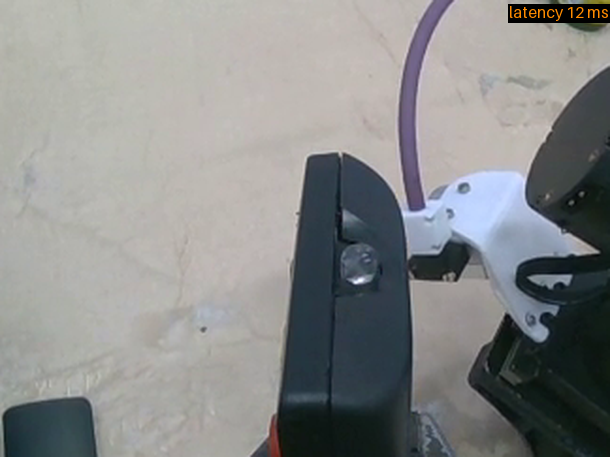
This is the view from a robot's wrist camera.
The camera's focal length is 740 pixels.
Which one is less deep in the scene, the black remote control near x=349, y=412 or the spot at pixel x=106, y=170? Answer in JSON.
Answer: {"result": "black remote control near x=349, y=412"}
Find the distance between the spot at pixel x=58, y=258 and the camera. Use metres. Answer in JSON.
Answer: {"result_m": 0.416}
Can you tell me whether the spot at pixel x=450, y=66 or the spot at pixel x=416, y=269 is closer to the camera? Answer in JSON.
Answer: {"result": "spot at pixel x=416, y=269"}
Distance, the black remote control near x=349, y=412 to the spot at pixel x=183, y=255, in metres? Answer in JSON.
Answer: {"result_m": 0.368}
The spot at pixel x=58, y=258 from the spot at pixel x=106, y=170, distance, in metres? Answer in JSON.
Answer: {"result_m": 0.068}
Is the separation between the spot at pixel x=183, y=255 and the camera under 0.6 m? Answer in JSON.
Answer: {"result": true}
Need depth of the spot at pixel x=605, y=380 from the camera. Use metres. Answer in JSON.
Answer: {"result_m": 0.292}
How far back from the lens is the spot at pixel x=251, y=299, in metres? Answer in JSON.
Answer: {"result_m": 0.421}
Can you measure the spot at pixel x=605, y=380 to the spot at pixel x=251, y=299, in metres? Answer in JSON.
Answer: {"result_m": 0.204}
